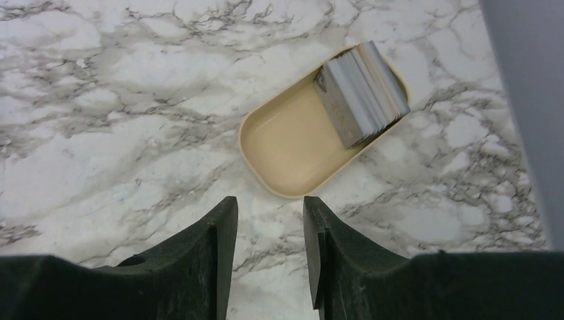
camera depth of point (4, 143) (millimeters) = 309
point (73, 118) camera range (millimeters) = 321
distance camera to point (543, 234) (millimeters) = 356
point (232, 304)–point (73, 118) distance (millimeters) = 257
sensor-to-point (535, 197) distance (millimeters) = 364
Distance (point (535, 197), point (200, 135)) (millimeters) = 410
3D distance between point (543, 234) and point (4, 143) (millimeters) = 611
distance from camera to point (200, 135) (millimeters) = 333
